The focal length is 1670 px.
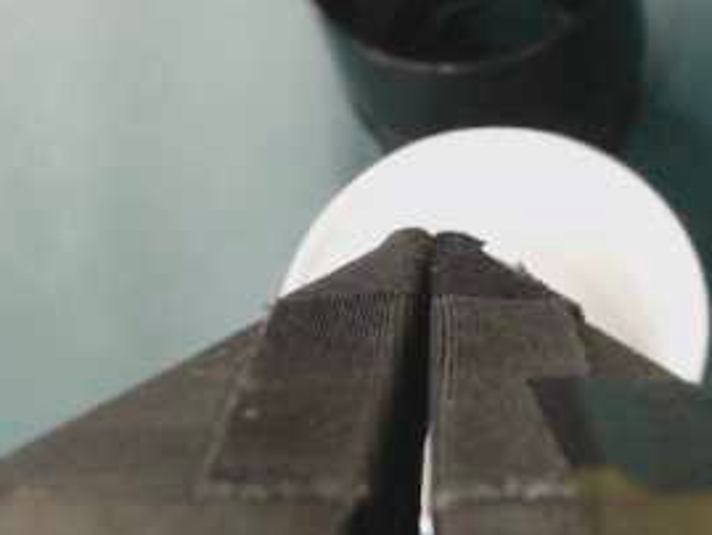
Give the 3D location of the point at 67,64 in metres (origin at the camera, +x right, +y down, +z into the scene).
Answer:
(-0.074, -0.053, 0.439)

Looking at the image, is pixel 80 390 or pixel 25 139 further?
pixel 25 139

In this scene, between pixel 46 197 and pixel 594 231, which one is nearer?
pixel 594 231

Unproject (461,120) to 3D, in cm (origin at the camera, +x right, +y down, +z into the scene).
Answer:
(2.2, -3.1, 34.5)

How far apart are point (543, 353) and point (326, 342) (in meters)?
0.01

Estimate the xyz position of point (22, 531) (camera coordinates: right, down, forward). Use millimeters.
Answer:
(-13, 10, 66)

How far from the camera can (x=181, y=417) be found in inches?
3.31

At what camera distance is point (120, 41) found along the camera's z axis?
1.438ft

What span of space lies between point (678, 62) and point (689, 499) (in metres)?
0.34

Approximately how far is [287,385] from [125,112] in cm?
34.7

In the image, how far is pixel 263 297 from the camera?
39.1 cm

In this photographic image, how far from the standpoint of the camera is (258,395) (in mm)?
86

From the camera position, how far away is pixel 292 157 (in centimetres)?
40.9

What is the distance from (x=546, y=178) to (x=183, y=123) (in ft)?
0.43

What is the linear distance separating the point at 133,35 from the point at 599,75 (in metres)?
0.14

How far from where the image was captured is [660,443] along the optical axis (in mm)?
75

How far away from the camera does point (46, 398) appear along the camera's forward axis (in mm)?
391

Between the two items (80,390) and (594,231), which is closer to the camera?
(594,231)

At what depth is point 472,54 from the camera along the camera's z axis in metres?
0.40

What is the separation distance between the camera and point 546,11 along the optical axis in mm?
397

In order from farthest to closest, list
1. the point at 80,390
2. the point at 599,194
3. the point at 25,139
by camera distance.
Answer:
the point at 25,139 > the point at 80,390 > the point at 599,194

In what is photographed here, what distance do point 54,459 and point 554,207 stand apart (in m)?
0.25

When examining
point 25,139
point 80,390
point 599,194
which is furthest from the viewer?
point 25,139
